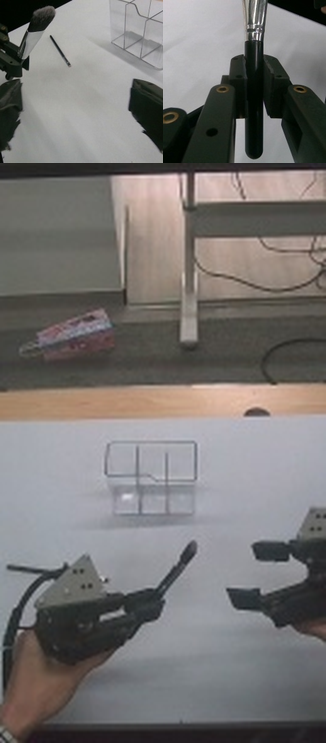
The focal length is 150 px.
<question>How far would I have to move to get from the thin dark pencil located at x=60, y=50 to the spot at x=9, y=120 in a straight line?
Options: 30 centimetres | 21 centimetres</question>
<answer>30 centimetres</answer>
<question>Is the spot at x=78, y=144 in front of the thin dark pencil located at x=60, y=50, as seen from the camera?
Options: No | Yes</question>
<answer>Yes</answer>
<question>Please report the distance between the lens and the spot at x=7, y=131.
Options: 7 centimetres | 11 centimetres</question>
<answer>7 centimetres</answer>
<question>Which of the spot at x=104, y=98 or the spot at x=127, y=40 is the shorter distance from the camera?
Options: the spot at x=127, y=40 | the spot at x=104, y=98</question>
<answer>the spot at x=104, y=98</answer>
